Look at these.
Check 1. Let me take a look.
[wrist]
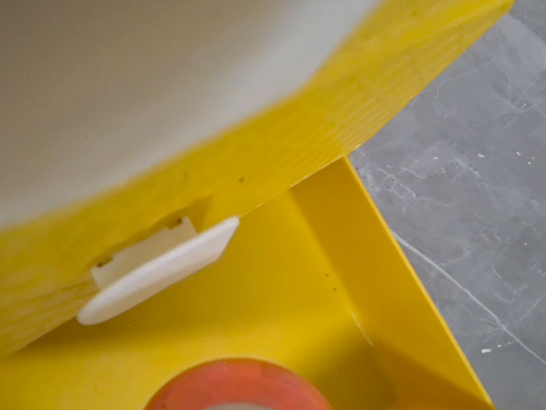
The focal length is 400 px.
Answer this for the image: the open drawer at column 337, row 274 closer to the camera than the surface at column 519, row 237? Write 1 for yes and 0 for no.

1

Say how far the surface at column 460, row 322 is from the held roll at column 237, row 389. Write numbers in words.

Twenty centimetres

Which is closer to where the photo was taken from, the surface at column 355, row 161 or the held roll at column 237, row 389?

The held roll at column 237, row 389

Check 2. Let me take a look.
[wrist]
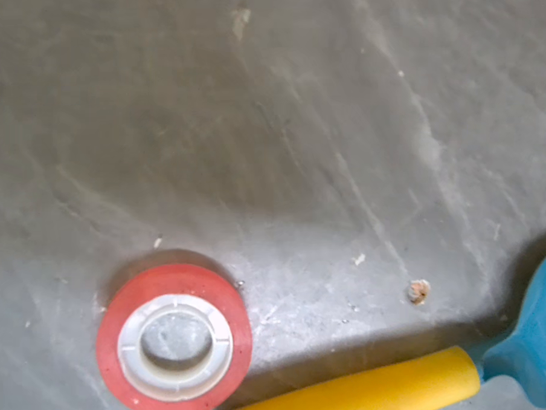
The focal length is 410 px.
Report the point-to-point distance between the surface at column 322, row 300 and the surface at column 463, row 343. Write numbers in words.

Seven centimetres

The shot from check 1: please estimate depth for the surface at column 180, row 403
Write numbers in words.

Eight centimetres

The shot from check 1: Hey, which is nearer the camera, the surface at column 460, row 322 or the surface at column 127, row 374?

The surface at column 127, row 374

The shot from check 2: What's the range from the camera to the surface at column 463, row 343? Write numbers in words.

Seventeen centimetres

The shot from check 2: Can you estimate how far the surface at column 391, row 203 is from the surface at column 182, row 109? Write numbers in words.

Eight centimetres

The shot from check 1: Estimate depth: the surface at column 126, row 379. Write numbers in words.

Eighteen centimetres

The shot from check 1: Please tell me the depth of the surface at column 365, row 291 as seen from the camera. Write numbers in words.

Twenty centimetres

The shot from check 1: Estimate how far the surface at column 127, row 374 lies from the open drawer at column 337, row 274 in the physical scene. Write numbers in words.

Twelve centimetres

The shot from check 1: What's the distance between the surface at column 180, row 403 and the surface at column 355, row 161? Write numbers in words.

Nineteen centimetres

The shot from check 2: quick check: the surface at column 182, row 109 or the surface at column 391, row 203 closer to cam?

The surface at column 182, row 109

